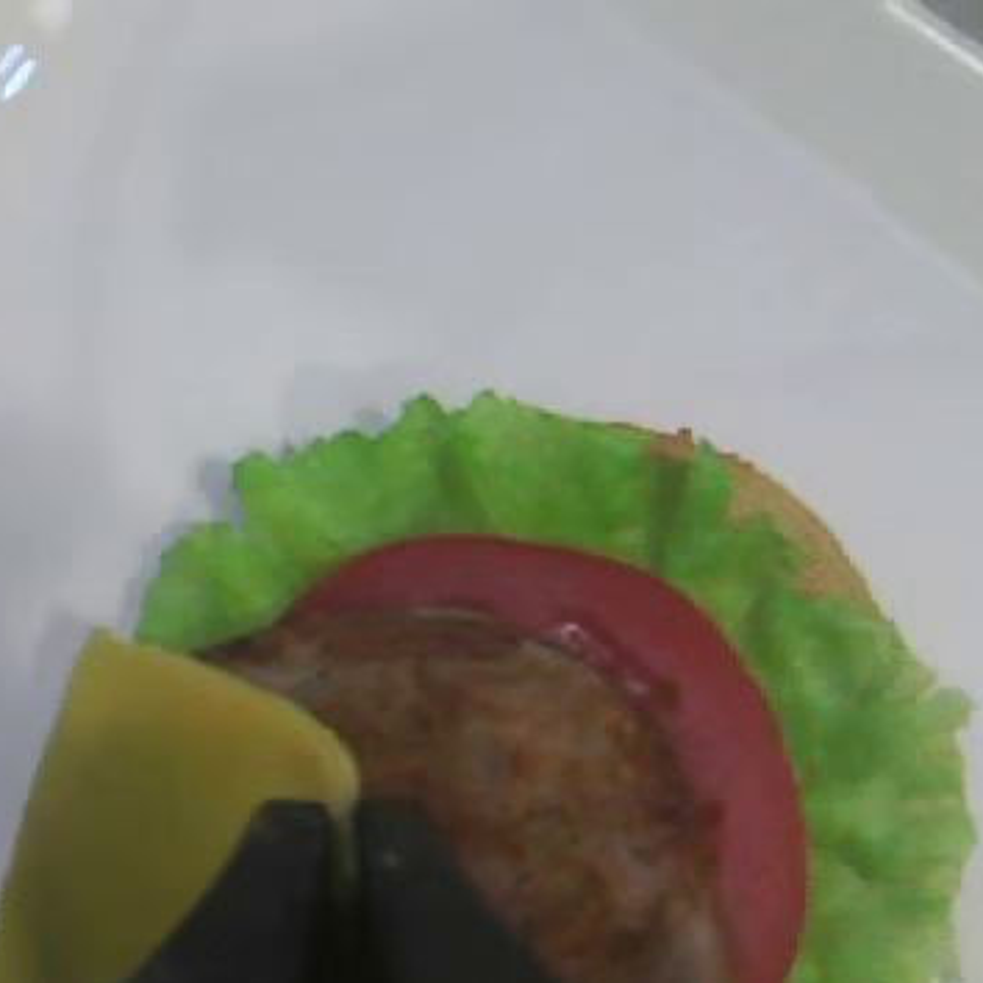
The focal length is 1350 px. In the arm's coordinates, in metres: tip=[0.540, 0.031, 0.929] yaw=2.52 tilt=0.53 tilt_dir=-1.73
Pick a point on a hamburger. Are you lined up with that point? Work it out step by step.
Hamburger: at (565, 748)
Going straight down, the gripper lands at: (480, 841)
Error right in the picture ≈ 0.017 m
Error up in the picture ≈ 0.014 m
Picture right, in the arm's axes = (cos(yaw), sin(yaw)) = (cos(2.52), sin(2.52)) = (-0.813, 0.582)
Picture up, in the arm's axes = (-sin(yaw), cos(yaw)) = (-0.582, -0.813)
Move = error right × picture right + error up × picture up = 0.017 × (-0.813, 0.582) + 0.014 × (-0.582, -0.813) = (-0.022, -0.001) m
Goal = tip + move = (0.540, 0.031) + (-0.022, -0.001) = (0.518, 0.030) m
Length of the move = √((-0.022)² + (-0.001)²) = 0.022 m
Lined up (within 0.02 m)? 0.022 ≥ 0.02, so no
